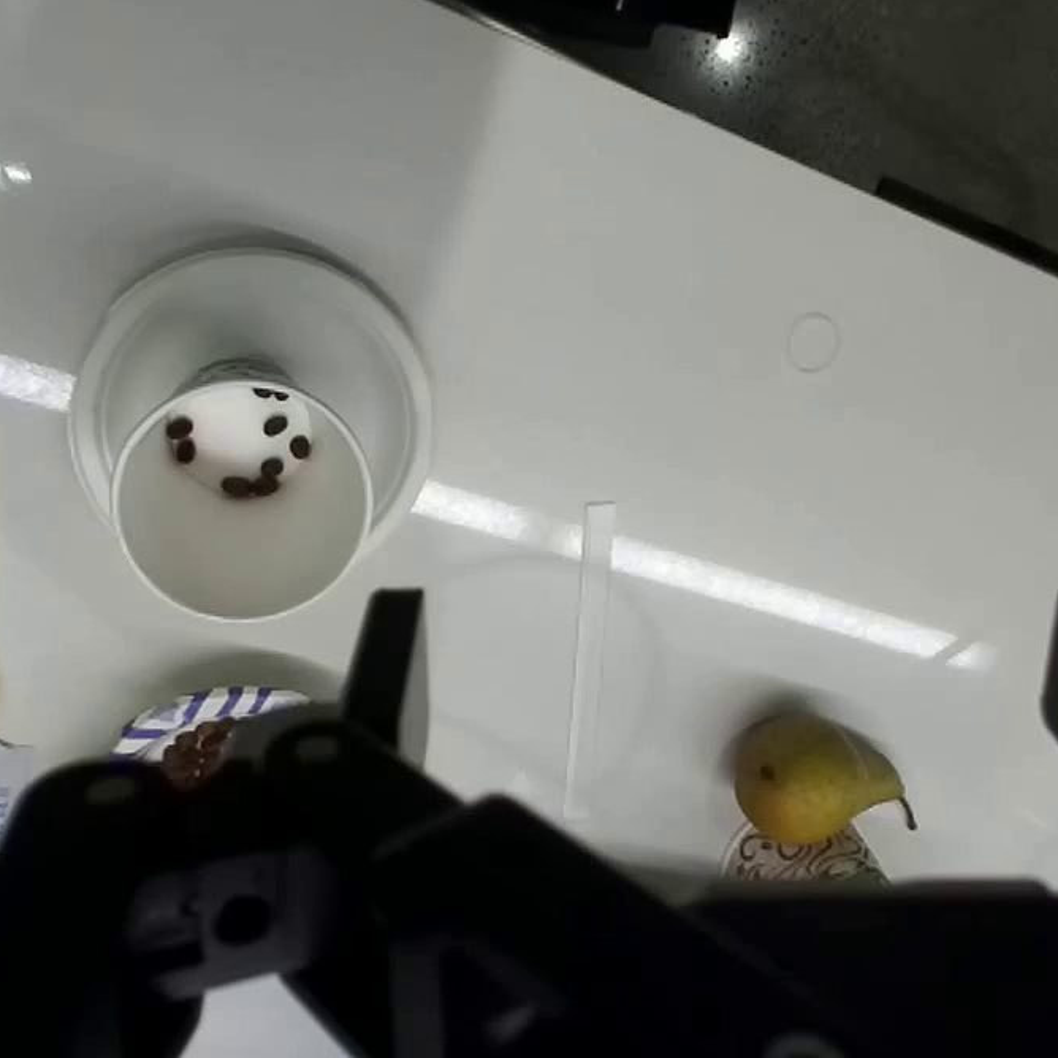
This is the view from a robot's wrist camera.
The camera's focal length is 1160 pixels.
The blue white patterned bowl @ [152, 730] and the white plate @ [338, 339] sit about 186 millimeters from each other.
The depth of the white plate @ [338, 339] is 483 millimeters.
